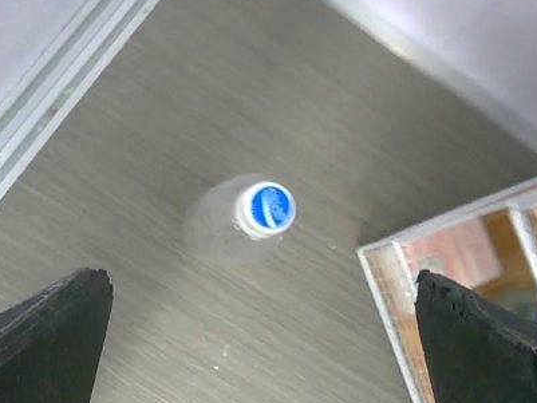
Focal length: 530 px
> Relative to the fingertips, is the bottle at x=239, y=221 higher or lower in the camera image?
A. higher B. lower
A
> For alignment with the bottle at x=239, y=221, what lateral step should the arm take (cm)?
1.6 cm to the left
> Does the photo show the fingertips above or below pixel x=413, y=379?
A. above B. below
A
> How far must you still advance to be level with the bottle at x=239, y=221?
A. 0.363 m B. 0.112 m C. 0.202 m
B
